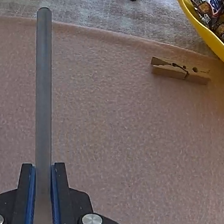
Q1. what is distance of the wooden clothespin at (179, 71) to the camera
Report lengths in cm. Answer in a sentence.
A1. The distance between the lens and the wooden clothespin at (179, 71) is 22.9 centimeters.

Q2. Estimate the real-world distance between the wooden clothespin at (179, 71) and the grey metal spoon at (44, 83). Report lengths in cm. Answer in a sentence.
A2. The direct distance between the wooden clothespin at (179, 71) and the grey metal spoon at (44, 83) works out to 13.9 centimeters.

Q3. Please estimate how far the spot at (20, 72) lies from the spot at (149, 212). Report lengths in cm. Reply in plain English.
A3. Straight-line distance, the spot at (20, 72) to the spot at (149, 212): 16.6 centimeters.

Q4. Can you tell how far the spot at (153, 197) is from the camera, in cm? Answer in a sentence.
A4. In camera coordinates, the spot at (153, 197) has a depth of 18.8 centimeters.

